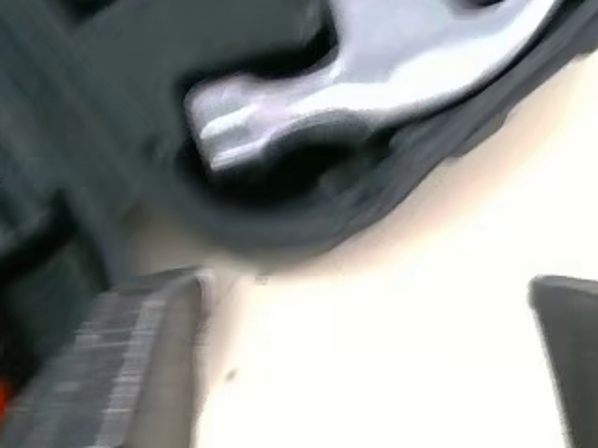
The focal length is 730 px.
less depth (point (41, 387) vs point (436, 423)) ... Point (41, 387).
sensor-to-point (419, 391) distance ... 14.9 centimeters.
estimated depth of the hammer seen at (386, 52) ... 16.3 centimeters.
point (421, 6) distance to camera ... 16.4 centimeters.
